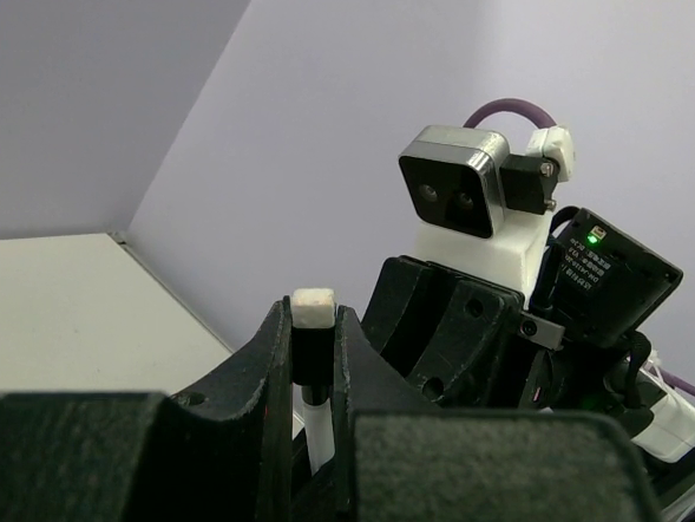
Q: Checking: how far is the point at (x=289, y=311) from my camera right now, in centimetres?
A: 13.3 centimetres
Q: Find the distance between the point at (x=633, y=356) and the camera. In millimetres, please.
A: 264 millimetres
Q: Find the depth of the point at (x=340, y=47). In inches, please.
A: 29.9 inches
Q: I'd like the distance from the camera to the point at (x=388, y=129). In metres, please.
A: 0.749 metres
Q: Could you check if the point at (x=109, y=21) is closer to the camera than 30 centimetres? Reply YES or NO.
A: NO
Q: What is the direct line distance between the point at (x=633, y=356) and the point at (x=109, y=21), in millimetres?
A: 708 millimetres
